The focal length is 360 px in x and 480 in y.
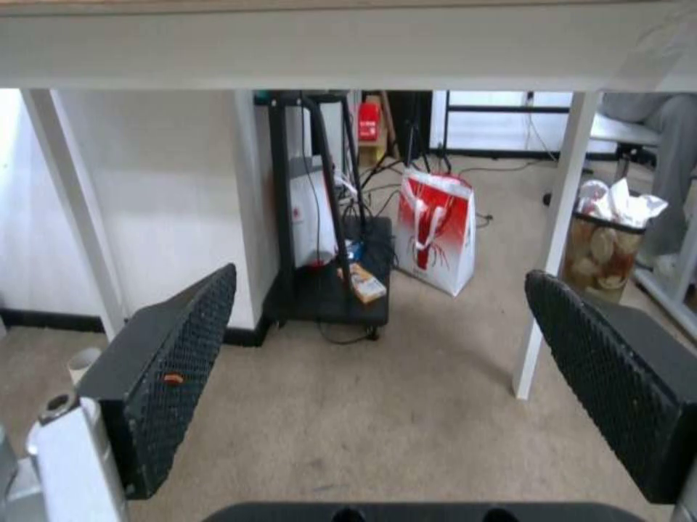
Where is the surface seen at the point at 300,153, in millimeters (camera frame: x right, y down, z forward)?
(-180, -296, 1271)

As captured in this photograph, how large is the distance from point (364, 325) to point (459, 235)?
454 mm

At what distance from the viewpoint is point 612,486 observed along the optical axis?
788 millimetres

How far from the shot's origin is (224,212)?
991 mm

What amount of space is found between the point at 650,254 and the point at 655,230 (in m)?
0.077

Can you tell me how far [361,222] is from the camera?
160.9 cm

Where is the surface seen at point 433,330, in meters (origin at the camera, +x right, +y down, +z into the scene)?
(0.280, 0.173, 1.194)

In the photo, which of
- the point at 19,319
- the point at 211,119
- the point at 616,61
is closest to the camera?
the point at 616,61

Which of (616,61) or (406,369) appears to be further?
(406,369)

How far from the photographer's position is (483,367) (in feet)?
3.501

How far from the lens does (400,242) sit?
1.494 m

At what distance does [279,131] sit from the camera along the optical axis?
1061 millimetres

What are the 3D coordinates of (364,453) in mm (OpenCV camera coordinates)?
(34, 350, 862)

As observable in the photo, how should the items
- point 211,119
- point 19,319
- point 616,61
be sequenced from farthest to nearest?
point 19,319 → point 211,119 → point 616,61

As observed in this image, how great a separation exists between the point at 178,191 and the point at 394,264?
0.874 meters

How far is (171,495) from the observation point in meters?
0.789

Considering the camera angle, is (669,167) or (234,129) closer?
(234,129)

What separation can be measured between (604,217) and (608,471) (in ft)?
1.831

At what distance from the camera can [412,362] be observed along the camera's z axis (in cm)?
108.8

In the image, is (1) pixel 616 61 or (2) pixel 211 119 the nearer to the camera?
(1) pixel 616 61

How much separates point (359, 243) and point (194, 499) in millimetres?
915

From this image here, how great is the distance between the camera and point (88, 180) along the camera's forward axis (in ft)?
3.307

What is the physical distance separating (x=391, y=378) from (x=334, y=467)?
28.3cm
